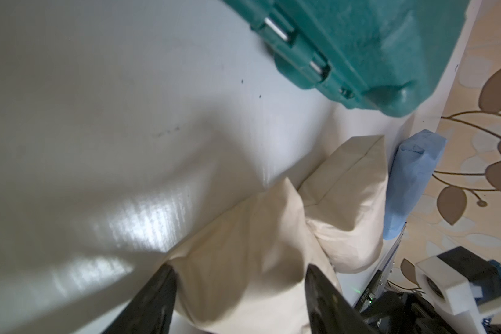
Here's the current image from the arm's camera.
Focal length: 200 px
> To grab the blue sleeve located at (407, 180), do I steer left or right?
Right
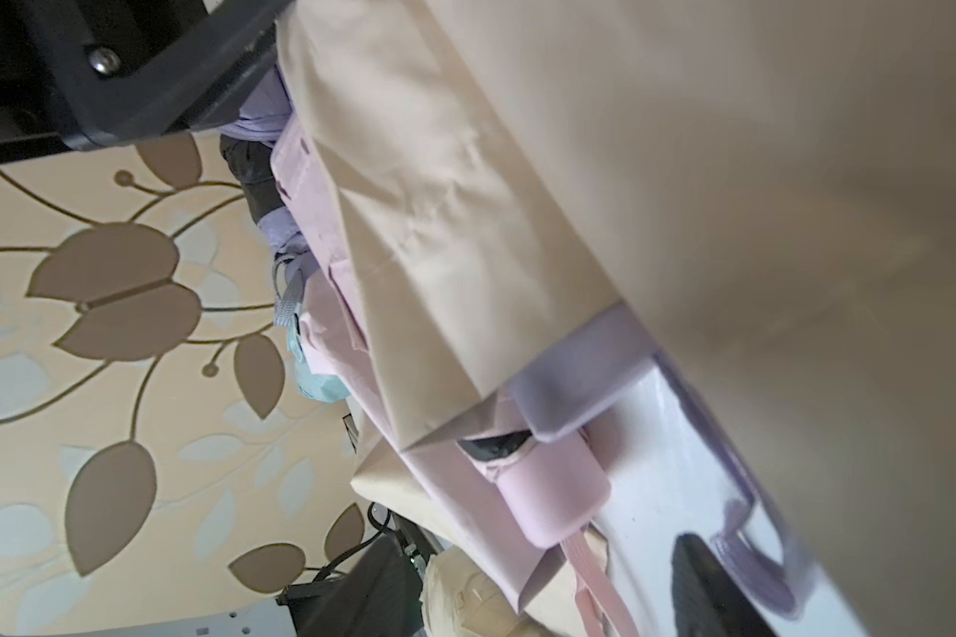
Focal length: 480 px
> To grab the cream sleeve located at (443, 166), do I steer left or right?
Left
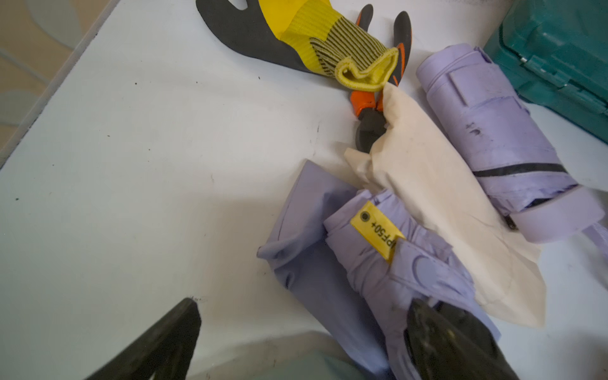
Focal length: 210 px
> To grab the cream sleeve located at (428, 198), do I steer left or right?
Right
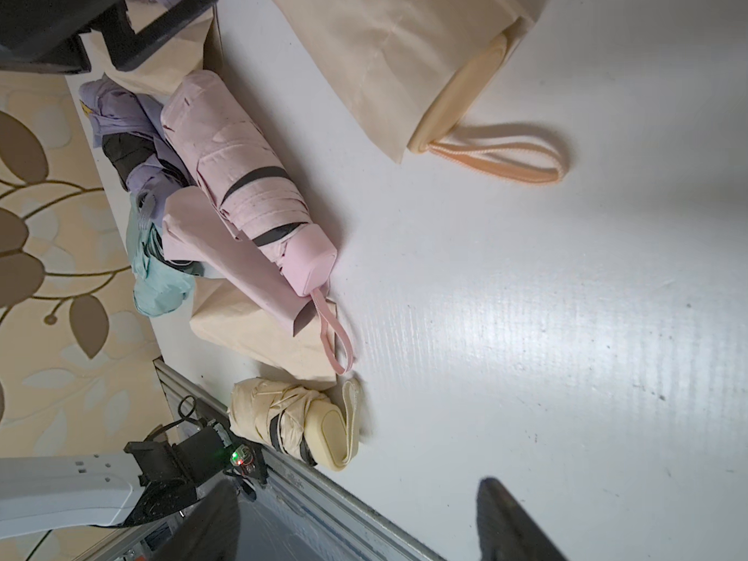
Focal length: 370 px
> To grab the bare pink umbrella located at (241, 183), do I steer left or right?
Left
